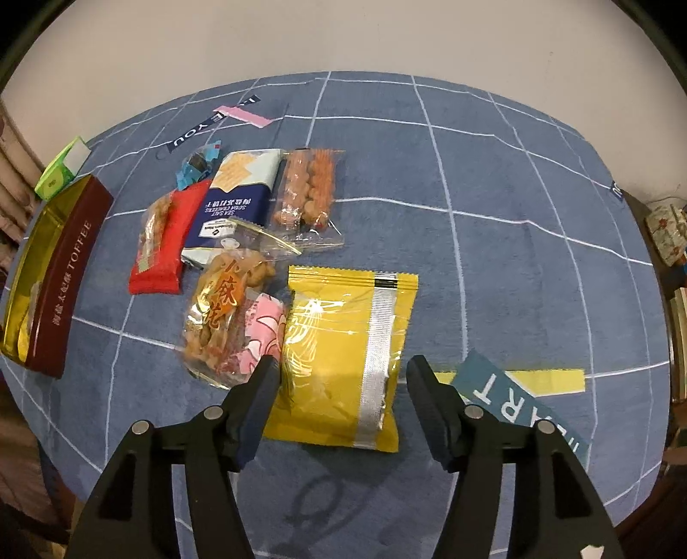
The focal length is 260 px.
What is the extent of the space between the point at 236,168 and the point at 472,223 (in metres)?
0.198

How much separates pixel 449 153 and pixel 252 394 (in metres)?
0.254

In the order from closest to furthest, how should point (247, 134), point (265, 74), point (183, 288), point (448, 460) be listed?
point (448, 460)
point (183, 288)
point (247, 134)
point (265, 74)

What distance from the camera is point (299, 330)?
0.134m

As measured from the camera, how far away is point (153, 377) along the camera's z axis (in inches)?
5.67

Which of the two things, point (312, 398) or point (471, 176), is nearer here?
point (312, 398)

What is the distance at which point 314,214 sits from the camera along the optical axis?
17.0 centimetres

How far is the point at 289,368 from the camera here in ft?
0.414

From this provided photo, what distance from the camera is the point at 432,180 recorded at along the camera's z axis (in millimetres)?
201

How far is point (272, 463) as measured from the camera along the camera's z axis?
124 millimetres

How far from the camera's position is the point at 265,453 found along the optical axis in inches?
4.96

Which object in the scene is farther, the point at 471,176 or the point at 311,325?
the point at 471,176

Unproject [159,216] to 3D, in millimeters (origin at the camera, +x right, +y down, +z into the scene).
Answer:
(-143, -60, 166)

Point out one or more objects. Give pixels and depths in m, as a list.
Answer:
- yellow snack packet (343, 357): 0.129 m

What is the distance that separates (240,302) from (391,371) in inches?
3.37

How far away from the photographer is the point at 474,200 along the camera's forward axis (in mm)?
192

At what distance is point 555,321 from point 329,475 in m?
0.185

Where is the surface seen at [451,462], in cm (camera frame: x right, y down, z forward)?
(3.2, 4.9, 6.0)
